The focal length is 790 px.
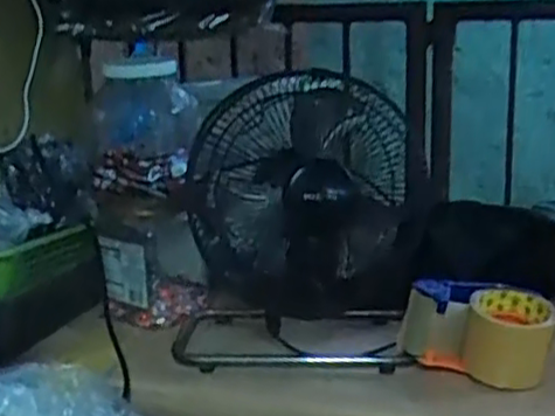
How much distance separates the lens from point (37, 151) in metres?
1.060

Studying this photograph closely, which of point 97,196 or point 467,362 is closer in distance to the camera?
point 467,362

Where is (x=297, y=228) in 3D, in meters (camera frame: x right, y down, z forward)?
(0.023, 0.023, 0.900)

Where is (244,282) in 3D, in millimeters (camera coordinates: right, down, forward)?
(-42, 95, 1007)

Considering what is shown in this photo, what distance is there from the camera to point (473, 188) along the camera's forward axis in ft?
8.862

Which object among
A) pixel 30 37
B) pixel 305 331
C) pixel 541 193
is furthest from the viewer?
pixel 541 193

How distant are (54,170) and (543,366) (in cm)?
66.2

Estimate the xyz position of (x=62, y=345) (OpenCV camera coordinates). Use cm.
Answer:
(-28.2, 18.0, 103.6)

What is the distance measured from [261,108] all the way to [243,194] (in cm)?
10.7

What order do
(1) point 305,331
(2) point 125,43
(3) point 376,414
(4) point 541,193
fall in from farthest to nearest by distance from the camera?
(4) point 541,193, (2) point 125,43, (1) point 305,331, (3) point 376,414

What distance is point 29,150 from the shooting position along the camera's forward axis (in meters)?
1.058

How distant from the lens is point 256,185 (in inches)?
34.63

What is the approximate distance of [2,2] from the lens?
109.6 centimetres

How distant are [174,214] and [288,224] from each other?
0.581ft

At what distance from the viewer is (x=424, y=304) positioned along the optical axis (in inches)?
32.99

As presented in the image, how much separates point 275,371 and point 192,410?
0.351 feet

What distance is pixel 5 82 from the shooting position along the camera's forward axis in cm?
116.4

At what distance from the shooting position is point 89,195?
3.447 feet

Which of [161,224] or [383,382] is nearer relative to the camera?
[383,382]

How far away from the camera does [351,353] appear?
2.941 ft

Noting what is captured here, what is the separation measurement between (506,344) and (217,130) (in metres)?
0.420

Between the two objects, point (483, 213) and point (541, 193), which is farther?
point (541, 193)

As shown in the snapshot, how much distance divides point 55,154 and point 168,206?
196 millimetres
